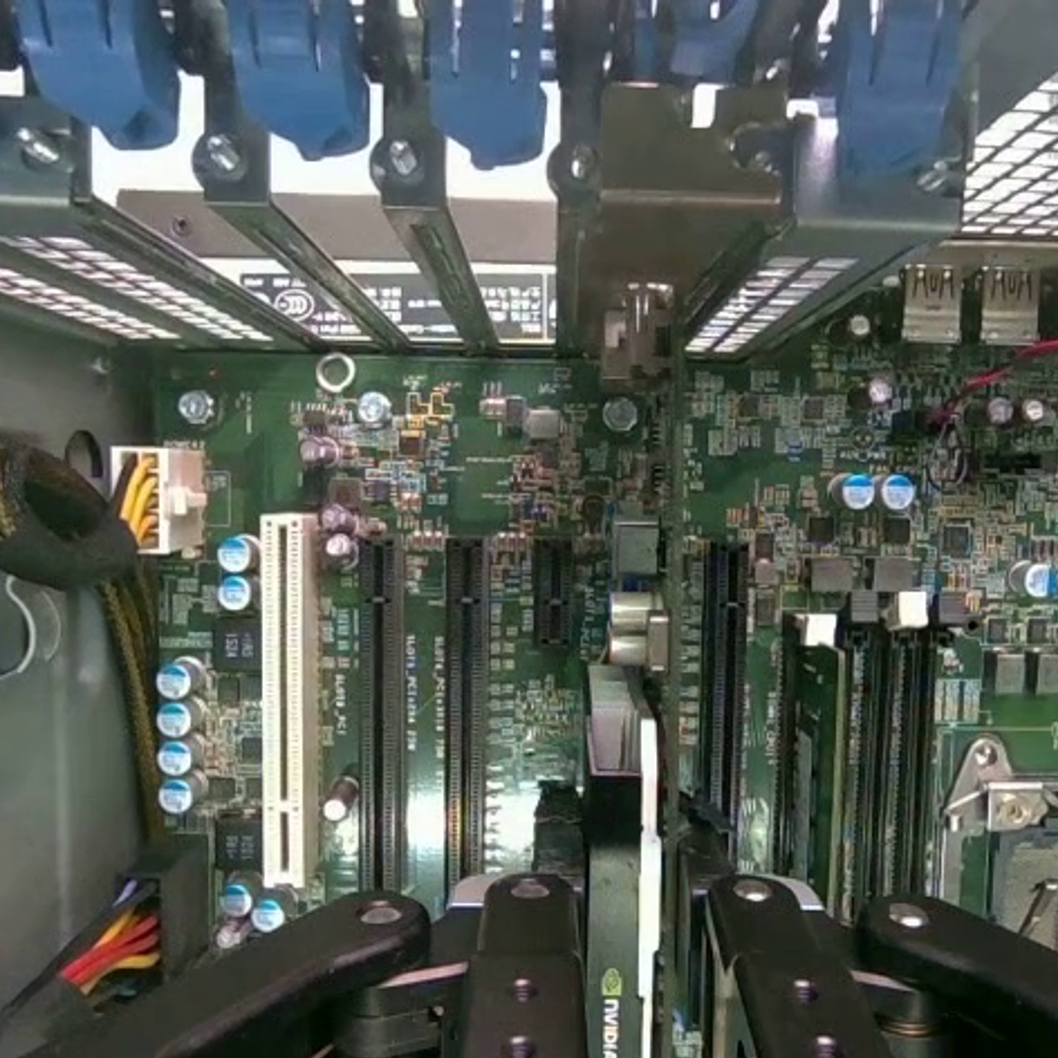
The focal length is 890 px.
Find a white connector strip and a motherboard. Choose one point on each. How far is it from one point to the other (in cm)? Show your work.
White connector strip: pixel (288, 536), depth ≈ 19.9 cm
Motherboard: pixel (947, 660), depth ≈ 21.7 cm
Offset across the image ≈ 15.9 cm
Depth offset = 21.7 − 19.9 = 1.8 cm
Distance = √(offset across the image² + depth offset²) = √(15.9² + 1.8²) = 16.0 cm
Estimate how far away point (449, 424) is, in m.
0.210
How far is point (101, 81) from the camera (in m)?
0.088
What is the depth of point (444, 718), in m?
0.214
